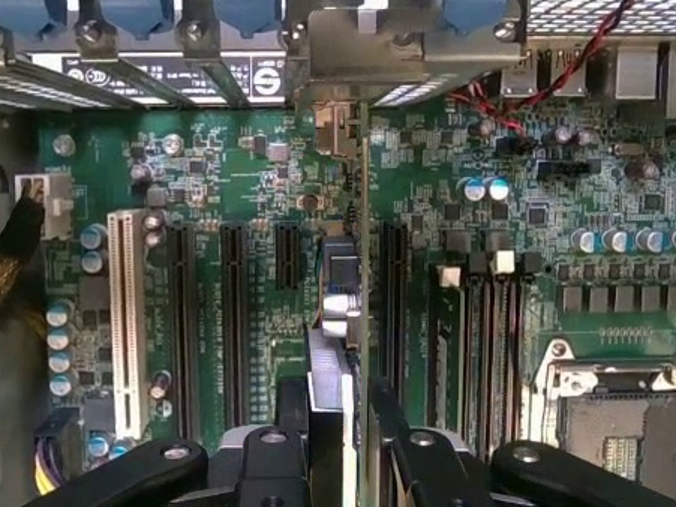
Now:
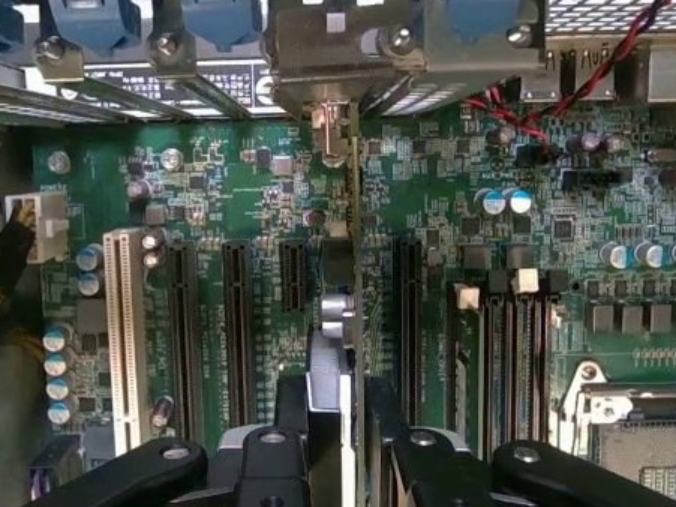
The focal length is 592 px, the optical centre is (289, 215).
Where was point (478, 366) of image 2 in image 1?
[459, 343]
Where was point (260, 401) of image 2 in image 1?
[253, 375]
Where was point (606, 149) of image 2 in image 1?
[577, 142]
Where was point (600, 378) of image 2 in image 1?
[568, 355]
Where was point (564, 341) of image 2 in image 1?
[536, 320]
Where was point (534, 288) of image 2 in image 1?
[510, 269]
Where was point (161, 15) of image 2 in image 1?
[189, 5]
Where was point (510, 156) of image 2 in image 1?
[490, 147]
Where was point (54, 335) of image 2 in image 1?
[57, 311]
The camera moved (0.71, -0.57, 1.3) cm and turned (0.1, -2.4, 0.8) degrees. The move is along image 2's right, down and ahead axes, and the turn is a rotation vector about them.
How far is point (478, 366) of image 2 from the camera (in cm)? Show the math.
Same point in image 1: (459, 343)
Lens distortion: small
With the camera's turn undone = (459, 343) rotated by (-0.1, 2.4, -0.8) degrees = (488, 343)
Shift in y = 343 - 366 = -23 px
Pixels from centre = 343 - 215 = 128 px
Depth = (focal length × move down - pixels from centre × move ahead) / shift = (592 × (-0.57) - 128 × 1.3) / (-23) = (-337.44 - 166.4) / (-23) = -503.84 / (-23) = 21.9 cm
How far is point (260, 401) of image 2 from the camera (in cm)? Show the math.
Same point in image 1: (253, 375)
Lens distortion: small
With the camera's turn undone = (253, 375) rotated by (-0.1, 2.4, -0.8) degrees = (280, 376)
Shift in y = 376 - 401 = -25 px
Pixels from centre = 376 - 215 = 161 px
Depth = (focal length × move down - pixels from centre × move ahead) / shift = (592 × (-0.57) - 161 × 1.3) / (-25) = (-337.44 - 209.3) / (-25) = -546.74 / (-25) = 21.9 cm
